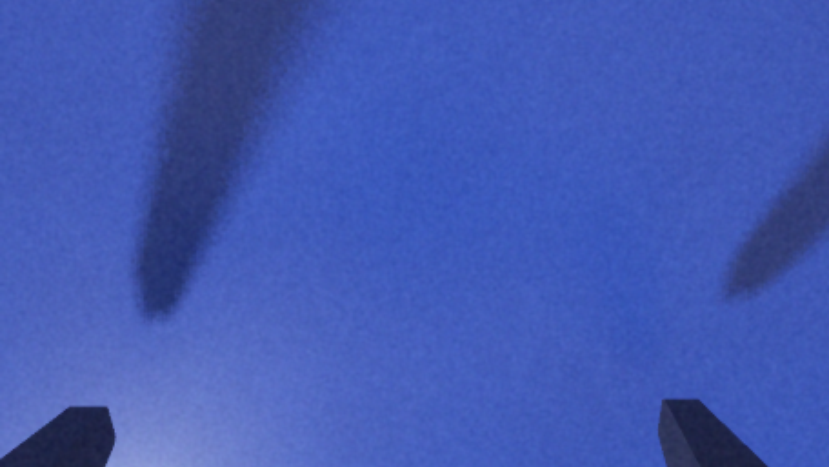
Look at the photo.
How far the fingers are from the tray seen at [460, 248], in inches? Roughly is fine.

About 1 in

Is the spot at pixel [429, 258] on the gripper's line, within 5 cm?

Yes

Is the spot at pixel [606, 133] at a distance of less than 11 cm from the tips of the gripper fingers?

Yes

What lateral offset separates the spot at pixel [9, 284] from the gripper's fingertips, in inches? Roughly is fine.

Left: 2 in

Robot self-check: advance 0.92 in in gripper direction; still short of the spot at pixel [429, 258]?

No

